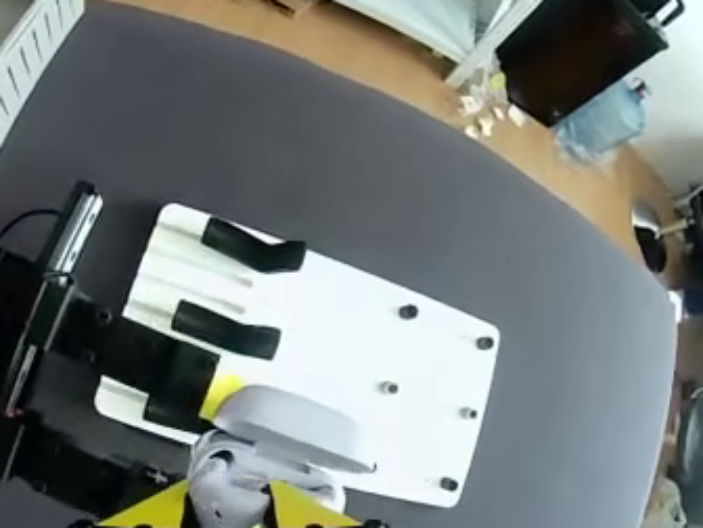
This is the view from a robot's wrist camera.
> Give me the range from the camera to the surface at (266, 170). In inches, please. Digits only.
13.4
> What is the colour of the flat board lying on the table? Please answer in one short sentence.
The flat board is white.
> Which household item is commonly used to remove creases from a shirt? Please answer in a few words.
A clothes iron.
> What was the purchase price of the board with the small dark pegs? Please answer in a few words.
The photo cannot show that.
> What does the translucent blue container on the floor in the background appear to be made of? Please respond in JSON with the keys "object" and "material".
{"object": "translucent blue container", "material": "plastic"}
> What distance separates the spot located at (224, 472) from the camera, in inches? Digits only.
3.9
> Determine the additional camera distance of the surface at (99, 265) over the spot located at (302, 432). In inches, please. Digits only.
6.5
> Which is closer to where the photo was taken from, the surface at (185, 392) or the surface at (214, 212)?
surface at (185, 392)
